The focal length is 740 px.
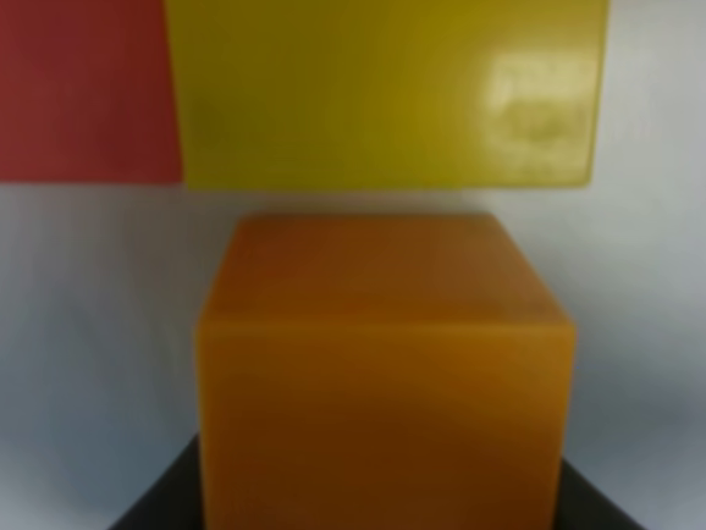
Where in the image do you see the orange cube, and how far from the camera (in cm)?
[381,380], 7.9 cm

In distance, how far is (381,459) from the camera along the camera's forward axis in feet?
0.271

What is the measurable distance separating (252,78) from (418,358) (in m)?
0.033

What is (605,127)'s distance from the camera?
10.7 centimetres

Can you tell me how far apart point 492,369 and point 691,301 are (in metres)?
0.054

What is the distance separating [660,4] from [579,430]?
0.068m

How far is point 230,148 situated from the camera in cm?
7.4

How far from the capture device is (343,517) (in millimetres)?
85

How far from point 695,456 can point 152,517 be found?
92mm

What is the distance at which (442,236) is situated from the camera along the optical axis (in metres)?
0.103

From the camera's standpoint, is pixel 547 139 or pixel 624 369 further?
pixel 624 369

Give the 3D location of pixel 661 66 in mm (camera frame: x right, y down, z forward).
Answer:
(43, -27, 104)

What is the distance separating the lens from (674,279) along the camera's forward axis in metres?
0.116

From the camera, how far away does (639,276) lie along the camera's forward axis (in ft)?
0.380

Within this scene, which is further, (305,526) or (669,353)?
(669,353)

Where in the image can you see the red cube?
(58, 75)

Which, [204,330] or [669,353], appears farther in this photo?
[669,353]

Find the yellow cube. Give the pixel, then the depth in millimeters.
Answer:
[381, 78], 71 millimeters

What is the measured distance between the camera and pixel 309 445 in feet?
0.268

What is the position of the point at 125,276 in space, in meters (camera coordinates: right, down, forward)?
(-0.036, 0.002, 0.118)
